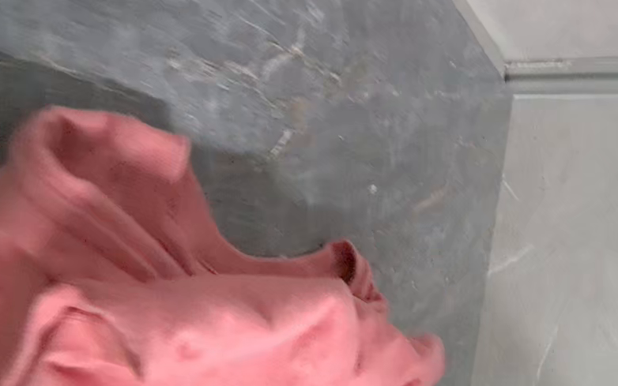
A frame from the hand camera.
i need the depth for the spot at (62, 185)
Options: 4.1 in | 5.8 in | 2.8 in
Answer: 5.8 in
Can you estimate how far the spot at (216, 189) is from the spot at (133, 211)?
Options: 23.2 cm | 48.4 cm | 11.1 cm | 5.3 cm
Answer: 5.3 cm
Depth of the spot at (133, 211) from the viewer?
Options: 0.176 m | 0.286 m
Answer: 0.176 m
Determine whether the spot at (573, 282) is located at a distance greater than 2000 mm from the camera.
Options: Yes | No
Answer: No
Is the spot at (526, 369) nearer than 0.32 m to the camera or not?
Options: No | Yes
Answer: No
